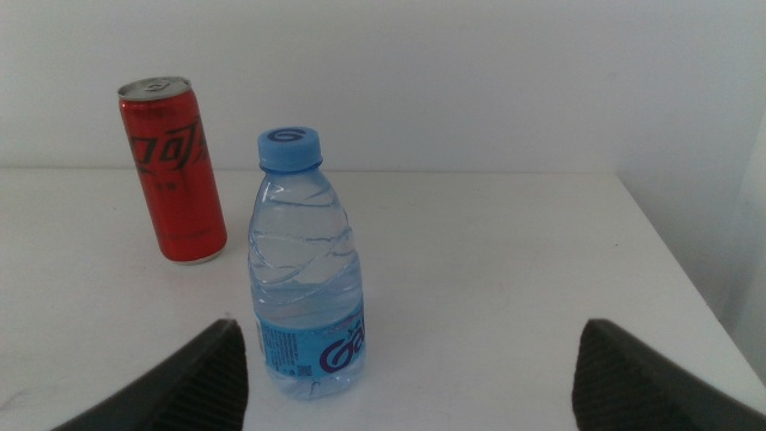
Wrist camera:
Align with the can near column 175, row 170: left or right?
Hmm, left.
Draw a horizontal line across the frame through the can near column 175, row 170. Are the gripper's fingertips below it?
Yes.
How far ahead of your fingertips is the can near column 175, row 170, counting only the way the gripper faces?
31.5 cm along the approach axis.
